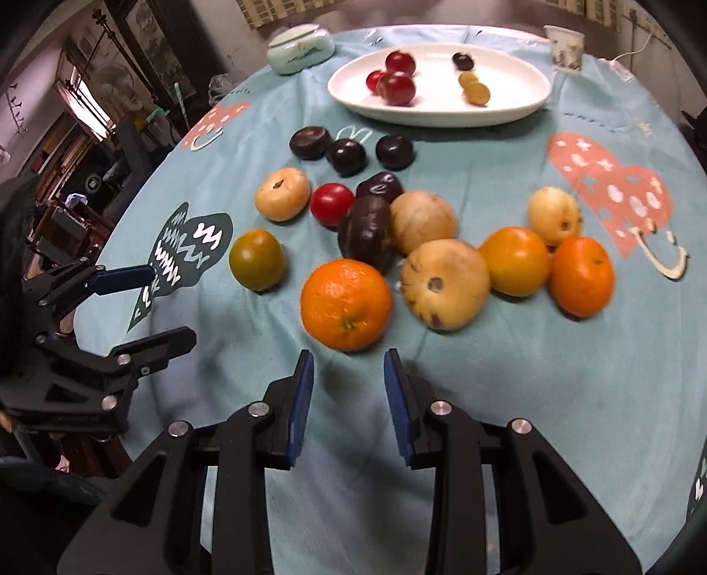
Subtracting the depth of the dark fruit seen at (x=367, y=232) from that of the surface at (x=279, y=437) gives -7cm.
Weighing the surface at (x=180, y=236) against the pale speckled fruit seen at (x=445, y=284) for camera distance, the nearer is the pale speckled fruit seen at (x=445, y=284).
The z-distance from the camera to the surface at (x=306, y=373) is 10cm.
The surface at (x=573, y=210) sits 11cm from the camera.
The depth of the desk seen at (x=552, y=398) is 11cm.
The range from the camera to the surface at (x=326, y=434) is 13cm.
